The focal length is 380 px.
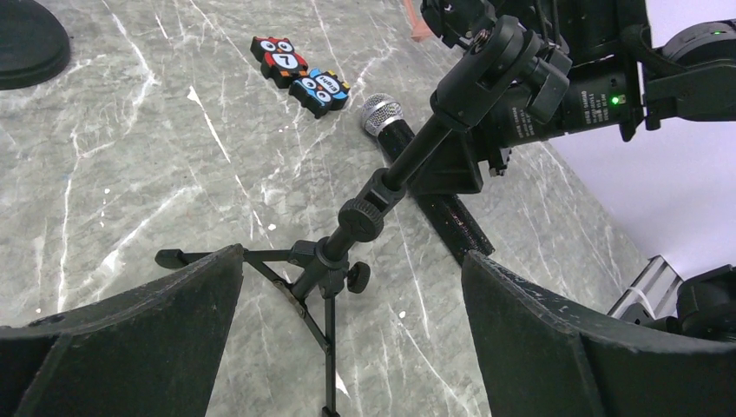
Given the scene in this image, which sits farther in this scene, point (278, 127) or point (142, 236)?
point (278, 127)

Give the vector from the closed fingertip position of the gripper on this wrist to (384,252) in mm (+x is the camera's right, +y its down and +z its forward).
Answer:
(24, 24, 227)

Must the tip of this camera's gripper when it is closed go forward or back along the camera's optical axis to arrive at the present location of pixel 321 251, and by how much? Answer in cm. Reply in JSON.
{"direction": "forward", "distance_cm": 8.7}

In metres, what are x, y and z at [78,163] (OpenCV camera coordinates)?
(-0.222, -0.036, 0.285)

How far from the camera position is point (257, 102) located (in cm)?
40.9

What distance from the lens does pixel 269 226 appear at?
1.090 feet

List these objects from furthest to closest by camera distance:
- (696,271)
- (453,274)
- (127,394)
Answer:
(696,271), (453,274), (127,394)

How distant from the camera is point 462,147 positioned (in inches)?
13.68

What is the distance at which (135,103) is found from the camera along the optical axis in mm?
338

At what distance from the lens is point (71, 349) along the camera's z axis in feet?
0.205

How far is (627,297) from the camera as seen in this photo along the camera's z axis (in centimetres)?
53.5

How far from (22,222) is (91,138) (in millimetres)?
86

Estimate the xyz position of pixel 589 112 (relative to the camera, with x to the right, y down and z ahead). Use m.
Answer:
(0.183, -0.081, 0.305)

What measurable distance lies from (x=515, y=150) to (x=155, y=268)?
557mm

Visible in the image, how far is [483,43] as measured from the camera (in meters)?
0.126

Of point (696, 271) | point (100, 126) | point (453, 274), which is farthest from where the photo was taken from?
point (696, 271)

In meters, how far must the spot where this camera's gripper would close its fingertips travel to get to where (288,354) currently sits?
0.167

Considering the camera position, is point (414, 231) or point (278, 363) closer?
point (278, 363)

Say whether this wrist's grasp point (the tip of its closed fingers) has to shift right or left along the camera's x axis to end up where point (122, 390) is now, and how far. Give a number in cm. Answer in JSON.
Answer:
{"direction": "left", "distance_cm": 4.4}

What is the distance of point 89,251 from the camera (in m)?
0.256

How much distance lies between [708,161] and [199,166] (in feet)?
2.382

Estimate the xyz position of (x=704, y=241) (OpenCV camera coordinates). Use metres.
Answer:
(0.556, 0.051, 0.611)

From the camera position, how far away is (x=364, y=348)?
12.21 inches

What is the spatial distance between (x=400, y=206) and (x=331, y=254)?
0.204 metres

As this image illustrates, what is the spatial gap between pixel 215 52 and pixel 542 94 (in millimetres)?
399

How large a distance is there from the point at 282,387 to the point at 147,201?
17.7 centimetres

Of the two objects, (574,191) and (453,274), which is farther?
(574,191)
